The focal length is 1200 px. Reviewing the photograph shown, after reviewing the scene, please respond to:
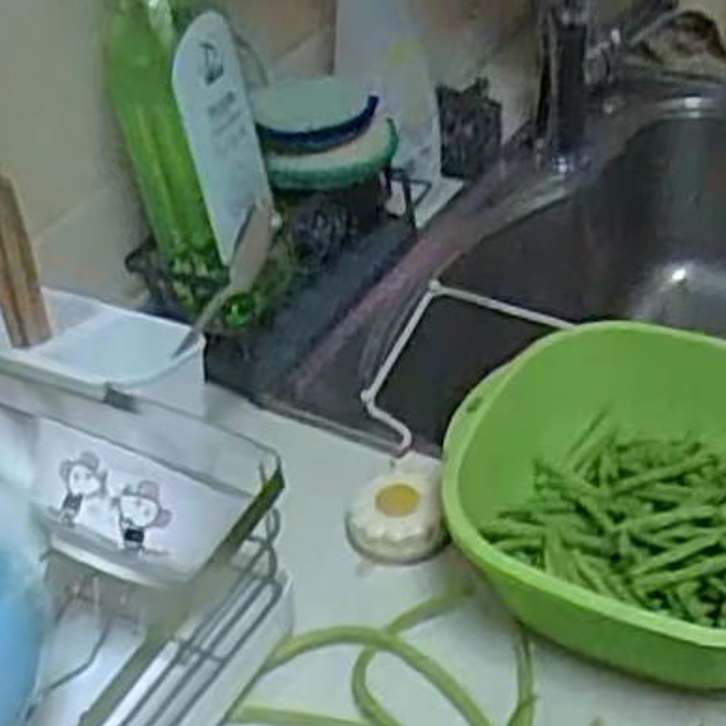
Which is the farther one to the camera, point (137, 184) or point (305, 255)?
point (305, 255)

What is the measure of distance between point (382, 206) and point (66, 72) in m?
0.309

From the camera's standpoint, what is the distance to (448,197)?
3.402 feet

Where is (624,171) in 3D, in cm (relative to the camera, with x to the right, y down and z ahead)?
(23.3, -17.0, 108.6)

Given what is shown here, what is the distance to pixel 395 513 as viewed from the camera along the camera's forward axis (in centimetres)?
71.6

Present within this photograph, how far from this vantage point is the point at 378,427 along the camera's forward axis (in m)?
0.812

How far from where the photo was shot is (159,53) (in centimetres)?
75.1

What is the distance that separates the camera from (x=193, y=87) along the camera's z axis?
753 millimetres

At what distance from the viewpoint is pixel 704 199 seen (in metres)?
1.106

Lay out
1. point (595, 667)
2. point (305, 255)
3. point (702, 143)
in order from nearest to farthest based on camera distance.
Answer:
point (595, 667) → point (305, 255) → point (702, 143)

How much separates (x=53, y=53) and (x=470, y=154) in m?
0.424

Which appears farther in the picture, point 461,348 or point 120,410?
point 461,348

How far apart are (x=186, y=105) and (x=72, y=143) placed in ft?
0.241

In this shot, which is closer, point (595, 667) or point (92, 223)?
point (595, 667)

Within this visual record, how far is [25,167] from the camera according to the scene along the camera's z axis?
29.66 inches

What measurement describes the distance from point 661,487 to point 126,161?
385mm

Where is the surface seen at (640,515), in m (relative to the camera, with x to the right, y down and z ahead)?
(0.153, 0.084, 0.653)

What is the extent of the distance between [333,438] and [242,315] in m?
0.107

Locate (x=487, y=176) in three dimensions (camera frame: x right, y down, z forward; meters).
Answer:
(0.108, -0.160, 1.055)

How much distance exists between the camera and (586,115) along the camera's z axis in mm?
1101

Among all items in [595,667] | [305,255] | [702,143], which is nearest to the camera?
[595,667]

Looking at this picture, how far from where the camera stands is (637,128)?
110.8cm

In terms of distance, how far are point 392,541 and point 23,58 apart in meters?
0.352
